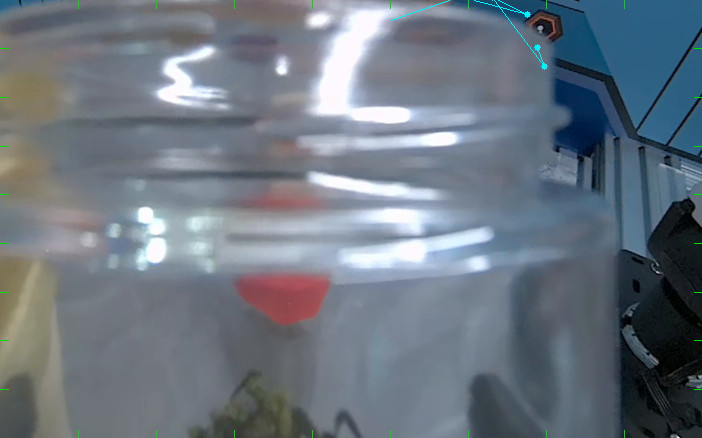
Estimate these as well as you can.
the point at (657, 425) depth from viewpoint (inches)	19.5
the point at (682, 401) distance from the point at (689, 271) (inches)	4.6
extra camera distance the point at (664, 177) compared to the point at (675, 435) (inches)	9.3
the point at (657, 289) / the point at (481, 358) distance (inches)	19.9
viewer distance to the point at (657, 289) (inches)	19.9
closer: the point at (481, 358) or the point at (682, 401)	point at (481, 358)
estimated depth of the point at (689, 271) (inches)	17.6
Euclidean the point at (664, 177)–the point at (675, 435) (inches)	13.3
